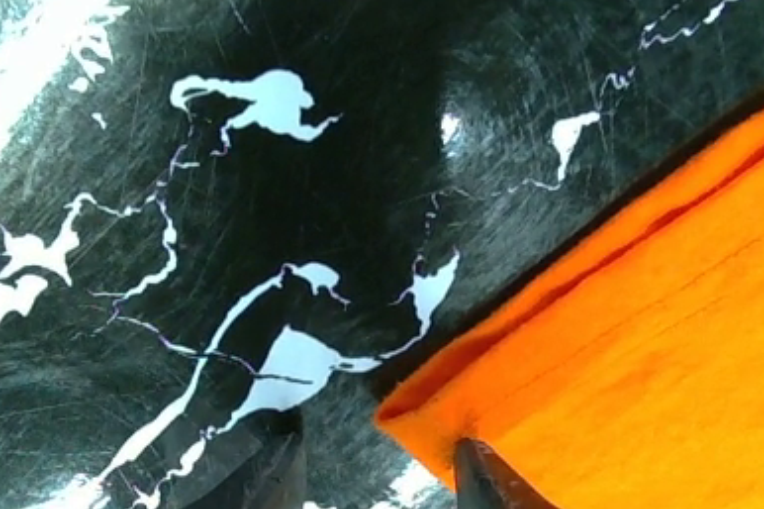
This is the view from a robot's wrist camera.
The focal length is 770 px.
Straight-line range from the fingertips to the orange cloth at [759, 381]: 3.1 inches.
